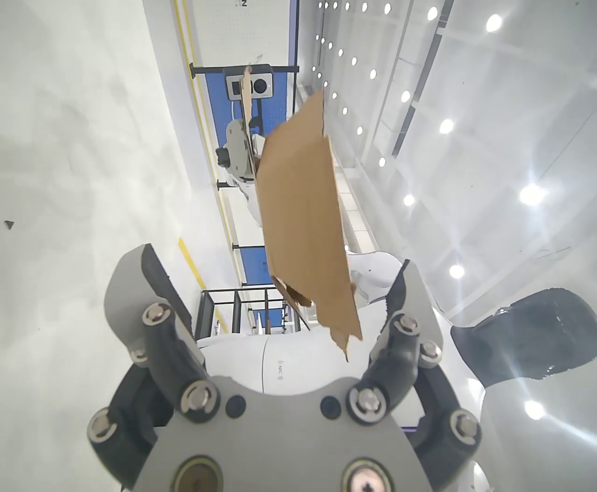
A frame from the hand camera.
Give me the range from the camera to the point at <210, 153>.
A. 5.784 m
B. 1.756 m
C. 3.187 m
C
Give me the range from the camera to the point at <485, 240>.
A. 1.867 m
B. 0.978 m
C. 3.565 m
C
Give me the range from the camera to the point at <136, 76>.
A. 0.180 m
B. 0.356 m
B
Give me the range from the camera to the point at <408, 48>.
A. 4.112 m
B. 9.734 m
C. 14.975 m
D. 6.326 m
A
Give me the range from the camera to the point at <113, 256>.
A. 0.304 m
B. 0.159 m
A
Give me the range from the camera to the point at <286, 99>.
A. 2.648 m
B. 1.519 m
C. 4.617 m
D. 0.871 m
A
